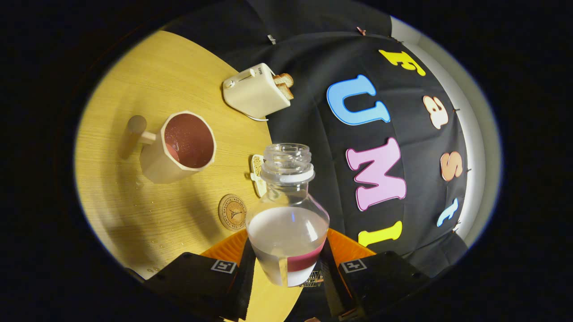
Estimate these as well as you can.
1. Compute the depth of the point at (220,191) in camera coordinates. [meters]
Around 0.295 m.
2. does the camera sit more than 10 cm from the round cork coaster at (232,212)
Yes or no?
yes
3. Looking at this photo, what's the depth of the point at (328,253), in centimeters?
It's 8.6 cm away.
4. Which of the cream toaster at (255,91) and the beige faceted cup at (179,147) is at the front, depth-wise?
the beige faceted cup
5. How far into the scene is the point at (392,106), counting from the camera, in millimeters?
578 mm.
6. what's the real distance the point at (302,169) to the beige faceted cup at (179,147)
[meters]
Somewhere around 0.216 m.
